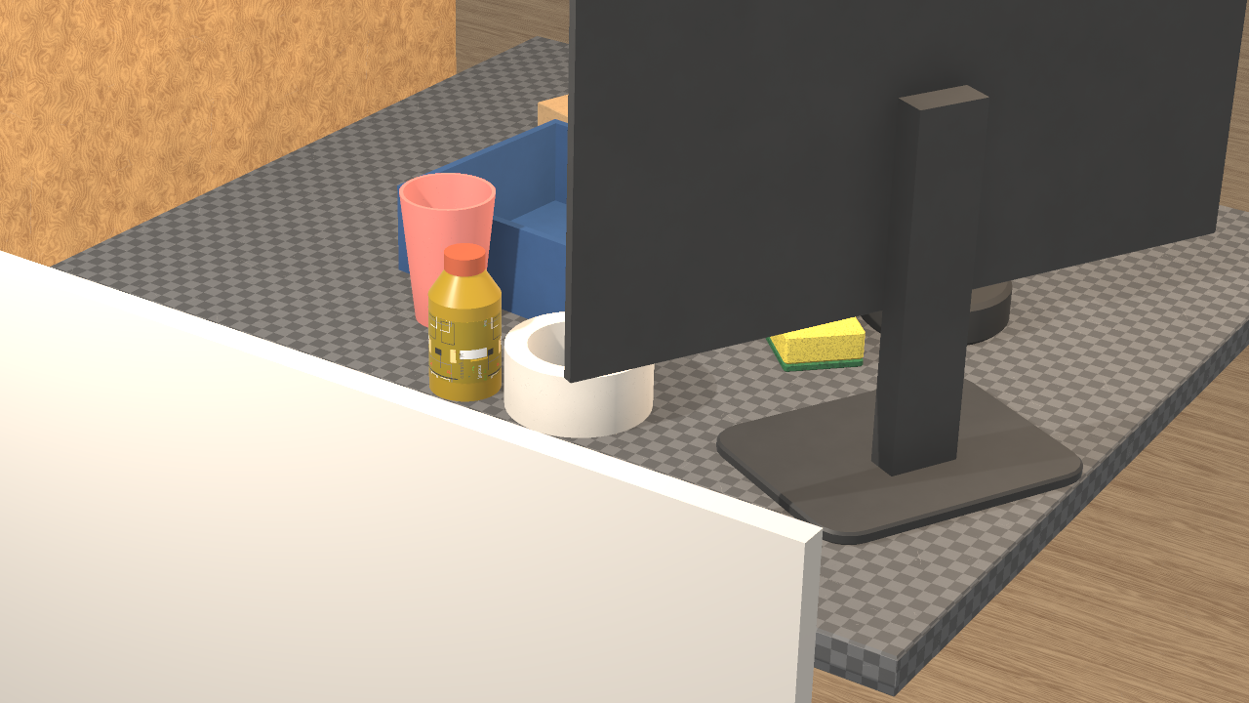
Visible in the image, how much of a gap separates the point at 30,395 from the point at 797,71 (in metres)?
0.556

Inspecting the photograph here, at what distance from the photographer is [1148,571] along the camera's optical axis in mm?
3177

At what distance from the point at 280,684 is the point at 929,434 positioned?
0.474m

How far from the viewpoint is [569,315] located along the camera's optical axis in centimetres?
162.5

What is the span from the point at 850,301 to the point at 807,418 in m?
0.149

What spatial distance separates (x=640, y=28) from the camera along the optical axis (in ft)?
5.121

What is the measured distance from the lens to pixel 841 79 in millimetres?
1653

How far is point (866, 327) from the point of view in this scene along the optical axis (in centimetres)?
201.5

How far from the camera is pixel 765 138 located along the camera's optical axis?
1.642m

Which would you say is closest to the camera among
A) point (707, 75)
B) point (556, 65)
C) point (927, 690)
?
point (707, 75)

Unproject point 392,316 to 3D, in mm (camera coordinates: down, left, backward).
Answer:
(-27, 181, -2012)

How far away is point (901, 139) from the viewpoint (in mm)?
1687

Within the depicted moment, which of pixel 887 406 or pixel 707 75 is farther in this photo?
pixel 887 406

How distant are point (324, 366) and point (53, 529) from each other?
0.302m

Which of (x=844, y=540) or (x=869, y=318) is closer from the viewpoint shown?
(x=844, y=540)

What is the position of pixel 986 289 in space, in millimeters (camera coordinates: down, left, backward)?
(-48, -280, -2000)

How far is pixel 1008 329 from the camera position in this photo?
2017mm
